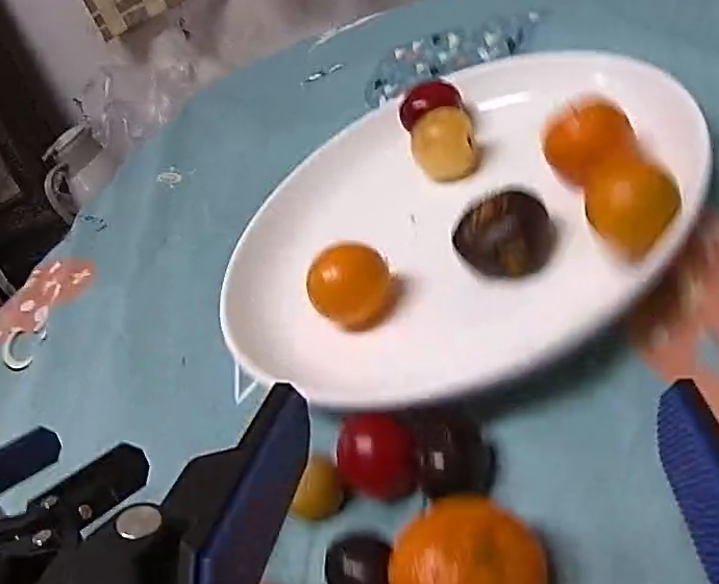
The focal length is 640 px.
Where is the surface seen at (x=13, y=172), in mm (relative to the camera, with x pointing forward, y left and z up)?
(1553, 967, 293)

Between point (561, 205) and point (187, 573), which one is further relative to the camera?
point (561, 205)

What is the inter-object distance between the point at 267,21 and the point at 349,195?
101.8cm

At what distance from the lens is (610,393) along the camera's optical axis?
8.49 inches

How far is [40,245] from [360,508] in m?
1.767

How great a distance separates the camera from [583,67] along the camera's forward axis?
0.336 metres

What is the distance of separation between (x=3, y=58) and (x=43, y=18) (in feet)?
0.493

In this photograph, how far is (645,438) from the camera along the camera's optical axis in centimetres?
19.5

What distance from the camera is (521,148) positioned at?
0.350 meters

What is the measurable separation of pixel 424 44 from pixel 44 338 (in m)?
0.409

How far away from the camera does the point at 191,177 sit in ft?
1.916

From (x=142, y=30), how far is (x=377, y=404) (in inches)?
56.08

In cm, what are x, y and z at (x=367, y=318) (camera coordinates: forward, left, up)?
(30.7, -0.4, -1.3)

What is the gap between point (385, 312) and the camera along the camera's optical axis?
311mm

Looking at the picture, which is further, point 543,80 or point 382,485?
point 543,80

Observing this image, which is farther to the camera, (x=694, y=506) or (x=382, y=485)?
(x=382, y=485)

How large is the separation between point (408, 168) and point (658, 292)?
0.197 meters

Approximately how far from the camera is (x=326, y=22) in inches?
48.07

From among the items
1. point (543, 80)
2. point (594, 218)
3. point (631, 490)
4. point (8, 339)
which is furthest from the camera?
point (8, 339)

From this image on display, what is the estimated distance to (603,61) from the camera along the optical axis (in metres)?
0.325

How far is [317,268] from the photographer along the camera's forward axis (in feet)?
1.006

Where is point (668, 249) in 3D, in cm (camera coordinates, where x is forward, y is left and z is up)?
(20.7, -10.8, 1.4)

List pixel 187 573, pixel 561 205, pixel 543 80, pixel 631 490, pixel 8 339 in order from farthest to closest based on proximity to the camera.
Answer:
pixel 8 339 → pixel 543 80 → pixel 561 205 → pixel 631 490 → pixel 187 573
